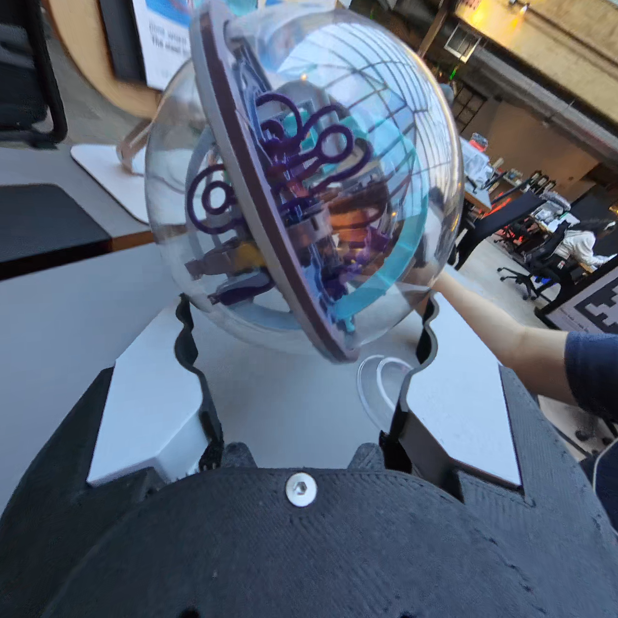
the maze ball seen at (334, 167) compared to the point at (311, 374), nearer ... The maze ball seen at (334, 167)
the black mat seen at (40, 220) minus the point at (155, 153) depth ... 6.1 inches
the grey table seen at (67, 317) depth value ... 8.2 inches
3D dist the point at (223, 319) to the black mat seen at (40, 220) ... 10.8 inches
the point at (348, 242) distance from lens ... 3.6 inches
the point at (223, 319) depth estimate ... 4.4 inches
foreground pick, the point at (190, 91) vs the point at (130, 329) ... The point at (190, 91)
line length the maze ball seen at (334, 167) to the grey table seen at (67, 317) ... 9.6 inches
